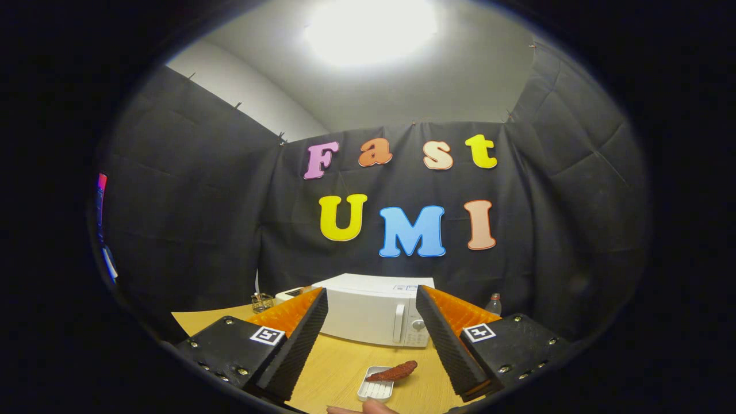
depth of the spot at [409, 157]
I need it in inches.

Approximately 43.7 in.

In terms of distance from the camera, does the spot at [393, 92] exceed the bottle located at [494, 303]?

yes

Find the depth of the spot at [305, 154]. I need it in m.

Somewhere near 1.305 m.

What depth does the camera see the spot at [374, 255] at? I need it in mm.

Roughly 992 mm.

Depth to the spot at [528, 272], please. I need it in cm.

Roughly 73.8 cm.

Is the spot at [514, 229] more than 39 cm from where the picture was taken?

yes

